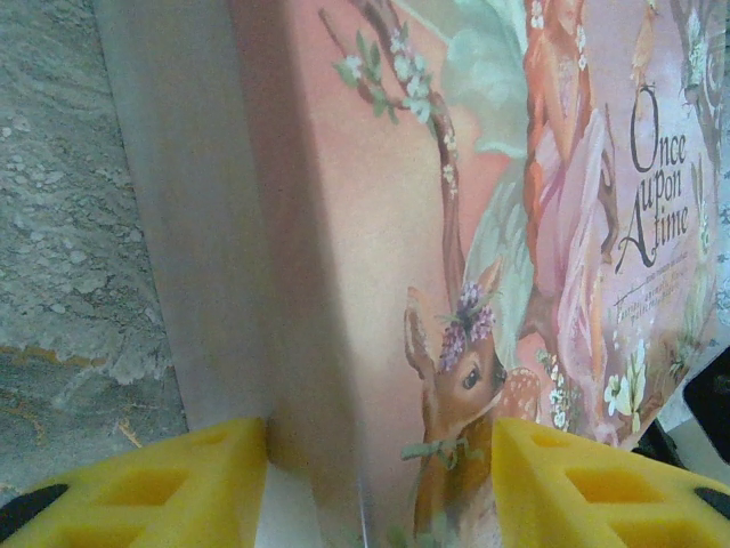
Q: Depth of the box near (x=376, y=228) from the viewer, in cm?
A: About 6.7cm from the camera.
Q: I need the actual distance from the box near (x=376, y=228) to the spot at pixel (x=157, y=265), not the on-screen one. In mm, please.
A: The distance is about 77mm.
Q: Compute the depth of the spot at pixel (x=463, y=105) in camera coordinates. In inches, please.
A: The depth is 3.1in.
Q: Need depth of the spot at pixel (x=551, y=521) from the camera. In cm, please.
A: Roughly 6.3cm.
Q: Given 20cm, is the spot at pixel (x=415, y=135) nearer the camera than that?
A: Yes
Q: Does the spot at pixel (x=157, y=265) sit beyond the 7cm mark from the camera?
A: Yes
